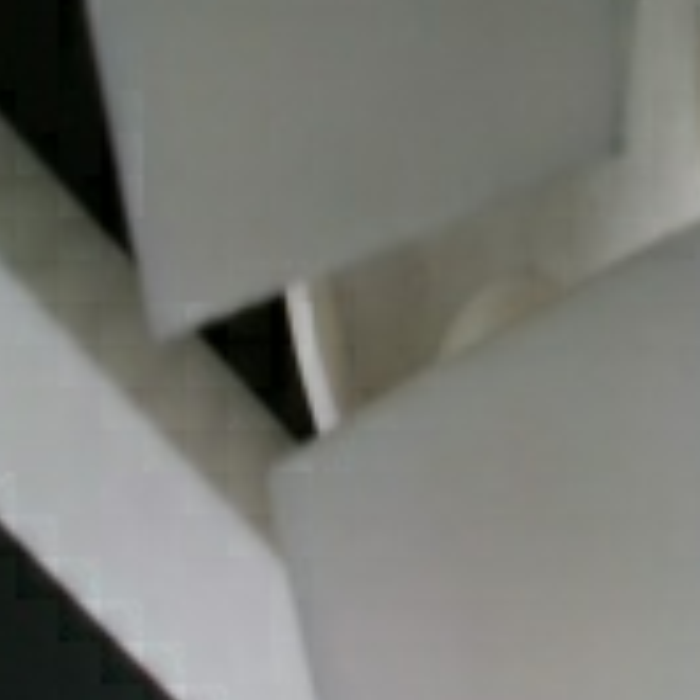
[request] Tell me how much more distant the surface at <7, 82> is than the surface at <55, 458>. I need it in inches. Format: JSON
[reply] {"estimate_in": 1.0}
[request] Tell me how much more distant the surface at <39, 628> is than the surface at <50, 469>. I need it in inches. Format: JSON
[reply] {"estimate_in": 1.5}
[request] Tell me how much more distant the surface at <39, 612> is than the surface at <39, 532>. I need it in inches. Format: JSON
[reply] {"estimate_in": 1.4}
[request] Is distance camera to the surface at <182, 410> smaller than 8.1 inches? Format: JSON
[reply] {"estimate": true}
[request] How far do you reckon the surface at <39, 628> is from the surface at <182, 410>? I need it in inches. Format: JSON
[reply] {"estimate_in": 2.0}
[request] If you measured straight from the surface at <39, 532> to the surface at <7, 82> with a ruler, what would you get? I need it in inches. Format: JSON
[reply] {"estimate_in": 1.9}
